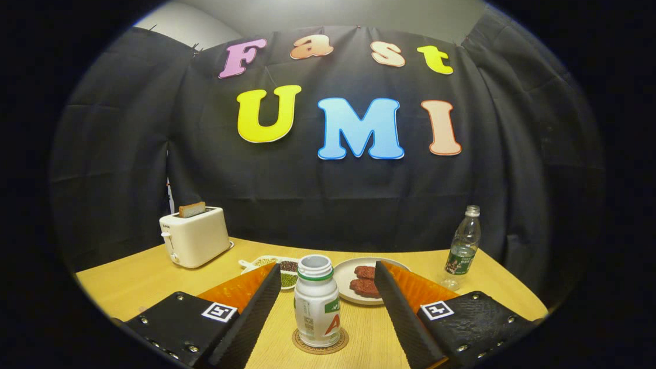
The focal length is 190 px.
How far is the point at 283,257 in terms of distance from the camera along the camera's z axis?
54.1 centimetres

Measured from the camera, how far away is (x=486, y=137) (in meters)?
0.641

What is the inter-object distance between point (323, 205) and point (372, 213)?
0.687 ft

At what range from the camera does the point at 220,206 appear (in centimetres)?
84.7

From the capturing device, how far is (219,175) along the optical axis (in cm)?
84.1

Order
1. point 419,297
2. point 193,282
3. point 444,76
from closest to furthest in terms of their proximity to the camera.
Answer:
point 419,297, point 193,282, point 444,76

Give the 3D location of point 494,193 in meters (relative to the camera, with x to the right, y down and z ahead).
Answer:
(0.749, 0.036, 0.620)

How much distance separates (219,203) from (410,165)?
2.990 feet

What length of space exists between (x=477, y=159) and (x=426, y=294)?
35.16 inches

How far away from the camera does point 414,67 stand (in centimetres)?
72.1

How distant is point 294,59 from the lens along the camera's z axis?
0.783 m

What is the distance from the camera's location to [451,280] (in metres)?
0.311

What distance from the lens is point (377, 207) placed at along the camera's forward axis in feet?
2.509

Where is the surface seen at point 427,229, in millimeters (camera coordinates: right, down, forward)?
(435, 224, 741)

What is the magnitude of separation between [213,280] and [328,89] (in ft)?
3.043

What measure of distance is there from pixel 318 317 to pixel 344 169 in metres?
0.669

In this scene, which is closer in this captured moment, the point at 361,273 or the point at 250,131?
the point at 361,273

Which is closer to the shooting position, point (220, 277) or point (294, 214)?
point (220, 277)

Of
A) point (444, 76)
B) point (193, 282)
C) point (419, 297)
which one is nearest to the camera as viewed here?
point (419, 297)

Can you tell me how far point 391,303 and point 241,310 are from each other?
0.296ft

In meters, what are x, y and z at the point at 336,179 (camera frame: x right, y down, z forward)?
(0.035, -0.022, 0.780)

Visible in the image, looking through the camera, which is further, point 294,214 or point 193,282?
point 294,214

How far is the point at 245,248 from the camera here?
0.600 metres
